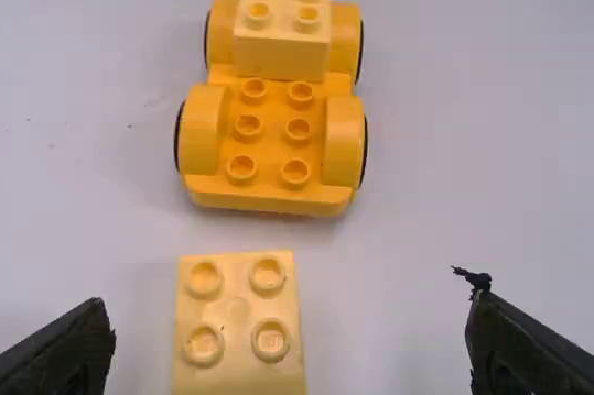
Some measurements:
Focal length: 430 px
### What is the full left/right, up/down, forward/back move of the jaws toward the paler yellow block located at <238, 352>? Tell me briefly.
The fingertips need to go 0.5 inches left, 0.6 inches down and 0.1 inches forward.

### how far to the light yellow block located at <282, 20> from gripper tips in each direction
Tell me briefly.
About 0.1 inches left, 2.1 inches up and 3.1 inches forward.

